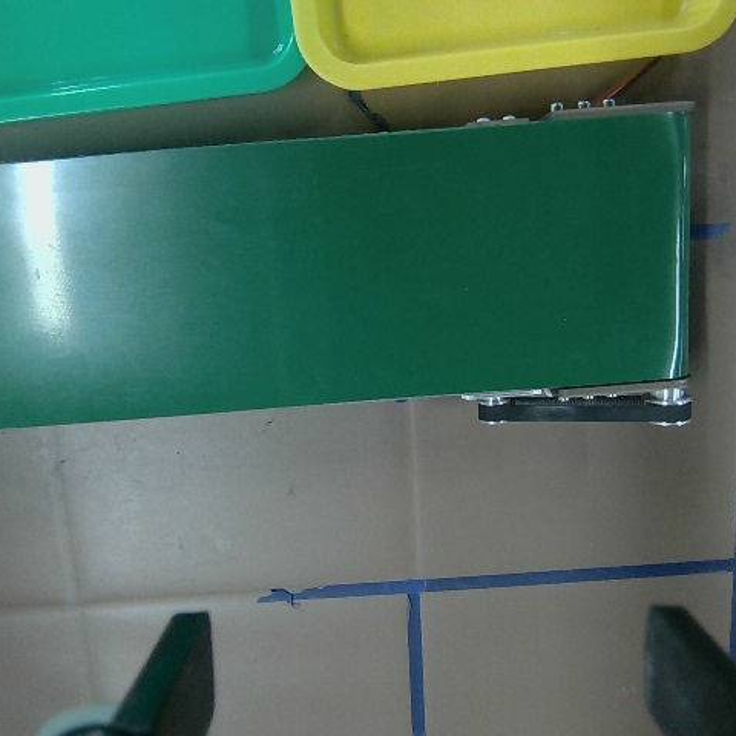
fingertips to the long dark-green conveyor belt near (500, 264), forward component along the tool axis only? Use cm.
24.5 cm
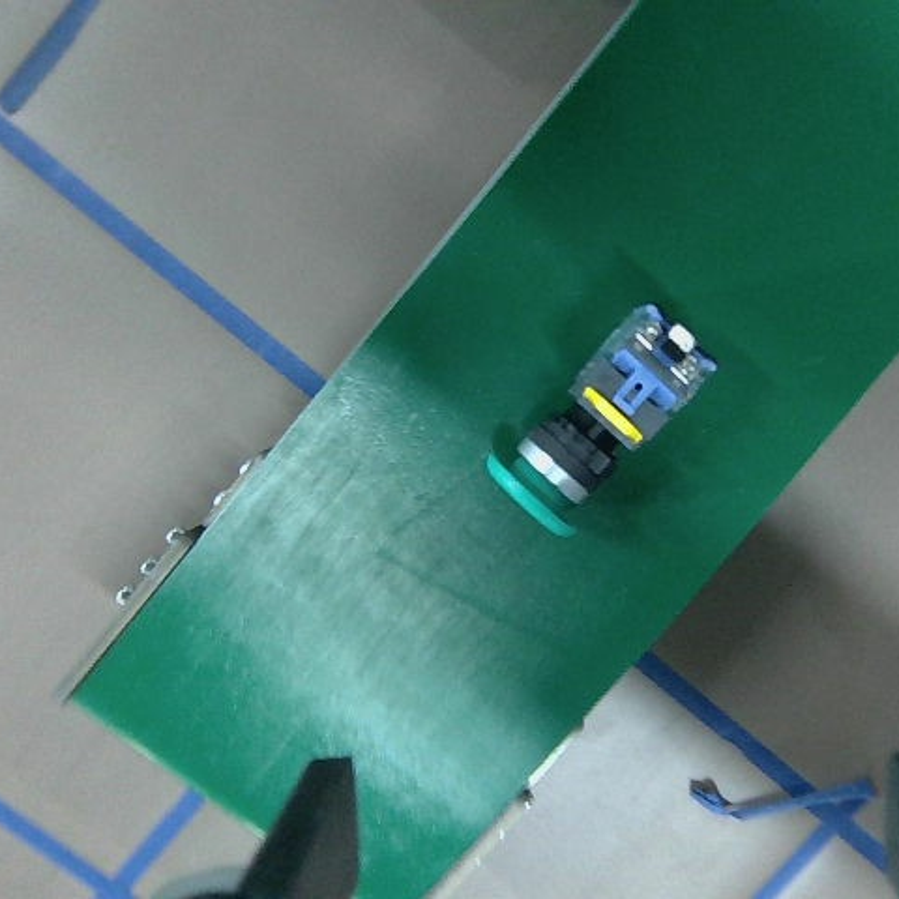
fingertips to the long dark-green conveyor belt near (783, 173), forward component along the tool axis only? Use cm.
15.5 cm
